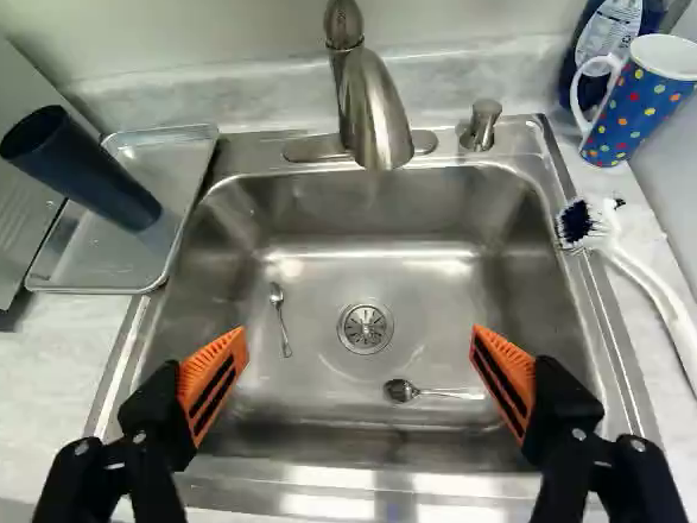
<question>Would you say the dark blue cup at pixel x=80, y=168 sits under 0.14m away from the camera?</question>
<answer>no</answer>
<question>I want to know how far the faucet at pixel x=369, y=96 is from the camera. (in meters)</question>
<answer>0.230m</answer>
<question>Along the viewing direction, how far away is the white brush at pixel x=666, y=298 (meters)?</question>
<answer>0.293m</answer>
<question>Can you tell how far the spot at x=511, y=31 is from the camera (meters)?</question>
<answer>0.417m</answer>
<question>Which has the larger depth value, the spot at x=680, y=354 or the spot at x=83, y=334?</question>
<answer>the spot at x=83, y=334</answer>
